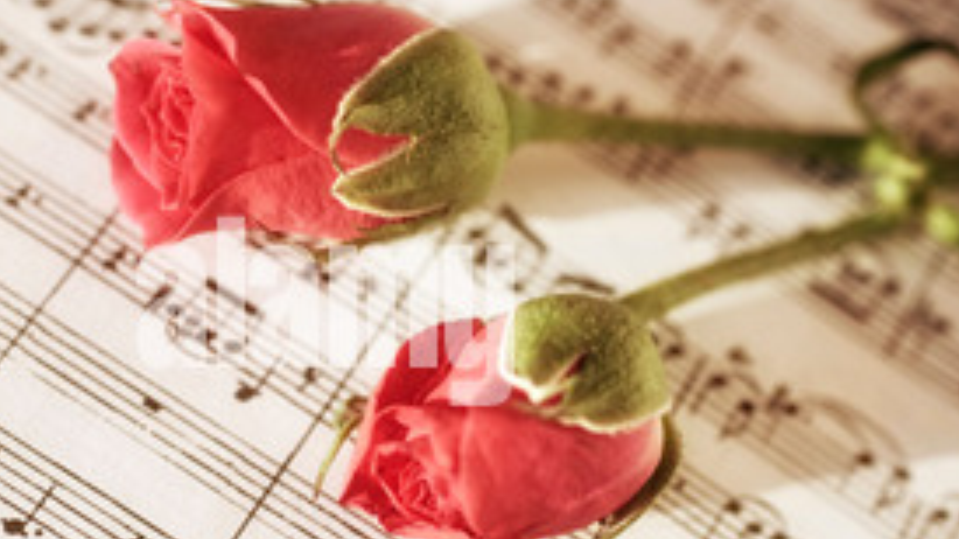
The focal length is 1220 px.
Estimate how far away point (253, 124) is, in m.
0.10
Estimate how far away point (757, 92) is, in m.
0.14
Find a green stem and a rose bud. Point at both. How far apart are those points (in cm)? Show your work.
Green stem: pixel (670, 131), depth ≈ 12.3 cm
Rose bud: pixel (302, 120), depth ≈ 9.5 cm
Offset in the image plane ≈ 3.7 cm
Depth offset = 12.3 - 9.5 = 2.8 cm
Straight-line distance = sqrt(offset in the image plane^2 + depth offset^2) = sqrt(3.7^2 + 2.8^2) = 4.6 cm
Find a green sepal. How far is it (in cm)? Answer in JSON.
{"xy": [428, 131], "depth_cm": 10.1}
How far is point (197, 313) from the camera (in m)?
0.12
